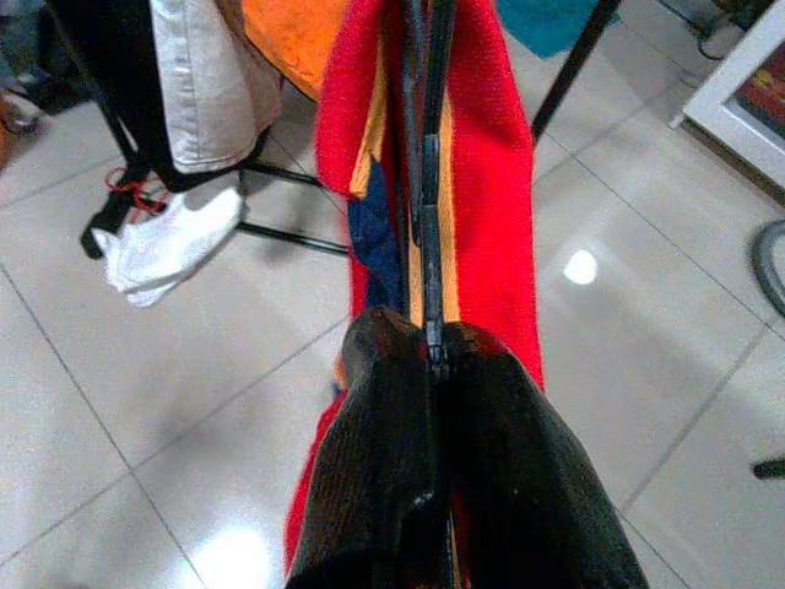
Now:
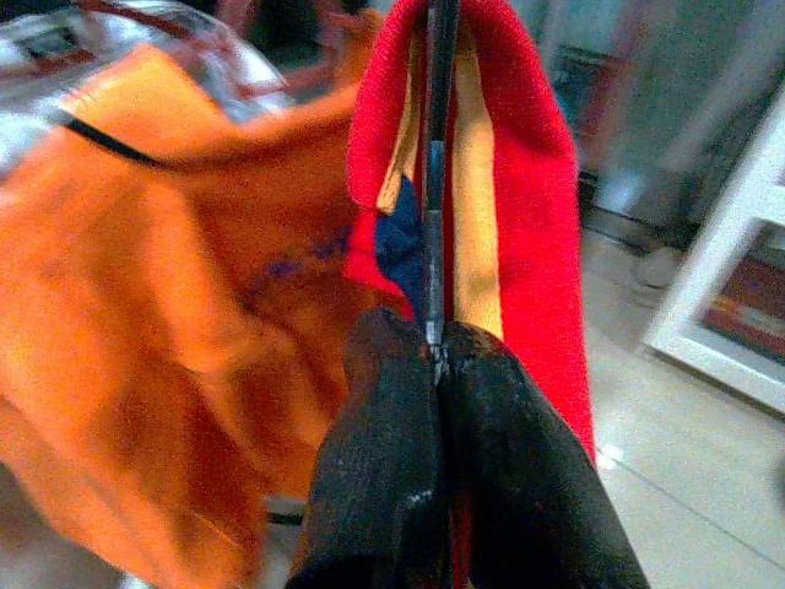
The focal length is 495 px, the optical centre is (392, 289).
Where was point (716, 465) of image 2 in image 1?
[709, 219]
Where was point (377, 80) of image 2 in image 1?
moved
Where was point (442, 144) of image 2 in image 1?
on the gripper
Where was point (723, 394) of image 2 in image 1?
[736, 170]
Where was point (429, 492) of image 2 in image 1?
on the gripper
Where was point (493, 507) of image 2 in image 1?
on the gripper
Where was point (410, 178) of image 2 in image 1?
moved
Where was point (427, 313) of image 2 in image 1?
on the gripper
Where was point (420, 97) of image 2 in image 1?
on the gripper
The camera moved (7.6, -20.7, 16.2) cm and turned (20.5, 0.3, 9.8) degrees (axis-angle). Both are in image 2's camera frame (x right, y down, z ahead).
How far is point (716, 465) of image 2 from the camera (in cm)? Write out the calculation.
In image 1: (709, 219)
Lens distortion: small
Corrected for the turn = (709, 219) rotated by (-20.5, -0.3, -9.8) degrees = (702, 344)
Parallax in y = 344 − 465 = -121 px
Pixels from centre = 344 − 289 = 55 px
Depth = (focal length × move down − pixels from centre × move ahead) / parallax = (495 × (-20.7) − 55 × 16.2) / (-121) = (-10246.5 − 891) / (-121) = -11137.5 / (-121) = 92.0 cm
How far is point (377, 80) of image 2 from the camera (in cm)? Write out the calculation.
In image 1: it moved, so can't triangulate
Depth by eye ≈ 11.5 cm
